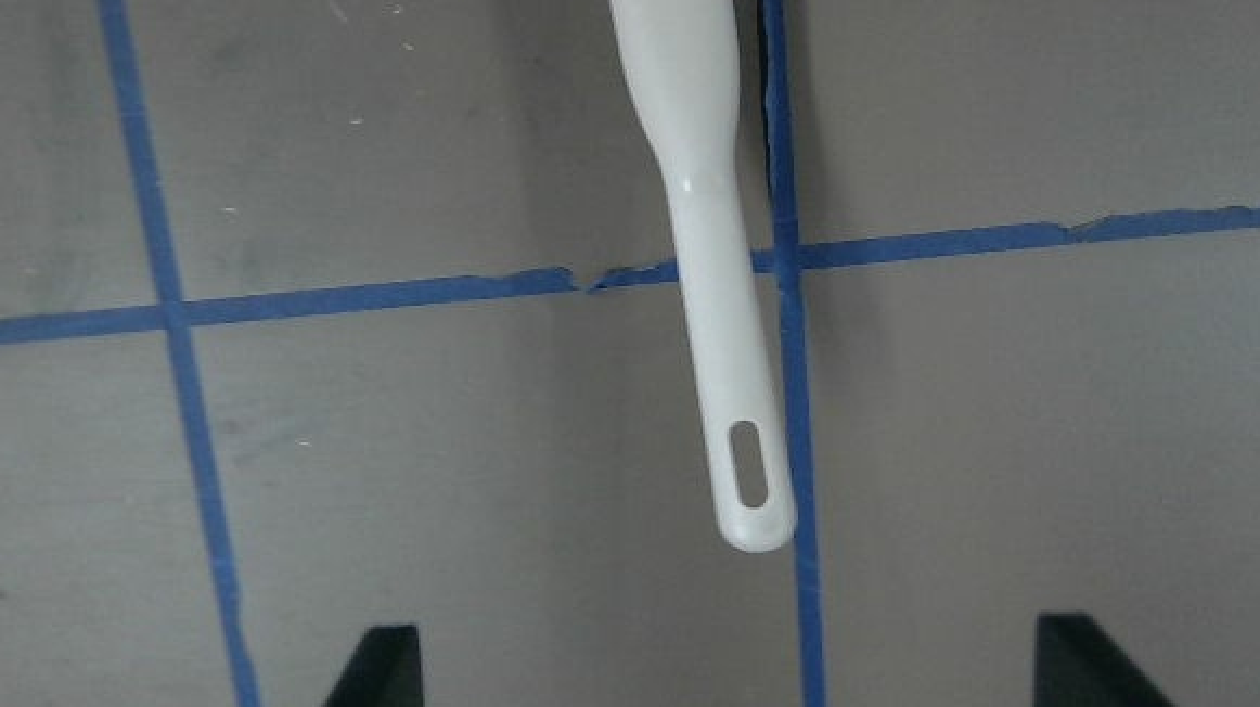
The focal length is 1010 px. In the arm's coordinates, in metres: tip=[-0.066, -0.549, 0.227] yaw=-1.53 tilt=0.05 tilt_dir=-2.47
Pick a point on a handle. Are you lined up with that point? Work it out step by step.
Handle: at (725, 343)
Going straight down, the gripper lands at: (663, 341)
Gap right in the image ≈ 0.017 m
Gap up in the image ≈ 0.014 m
Image right, in the arm's axes = (cos(yaw), sin(yaw)) = (cos(-1.53), sin(-1.53)) = (0.041, -0.999)
Image up, in the arm's axes = (-sin(yaw), cos(yaw)) = (0.999, 0.041)
Move = gap right × image right + gap up × image up = 0.017 × (0.041, -0.999) + 0.014 × (0.999, 0.041) = (0.015, -0.016) m
New position = tip + move = (-0.066, -0.549) + (0.015, -0.016) = (-0.051, -0.565) m
Length of the move = √(0.015² + (-0.016)²) = 0.022 m
Lined up (within 0.02 m)? 0.022 ≥ 0.02, so no
